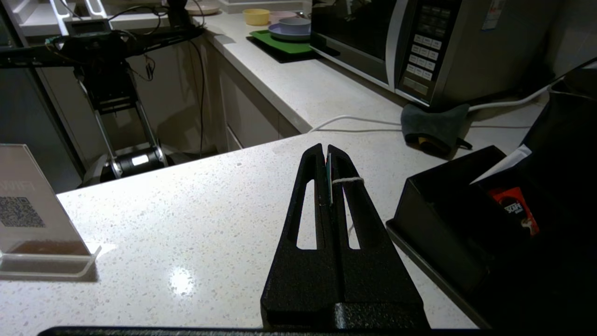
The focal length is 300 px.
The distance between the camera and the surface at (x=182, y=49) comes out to 147 centimetres.
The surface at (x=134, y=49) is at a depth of 109 centimetres.
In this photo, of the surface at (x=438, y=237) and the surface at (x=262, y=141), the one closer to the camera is the surface at (x=438, y=237).
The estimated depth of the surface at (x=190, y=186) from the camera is 45 centimetres.
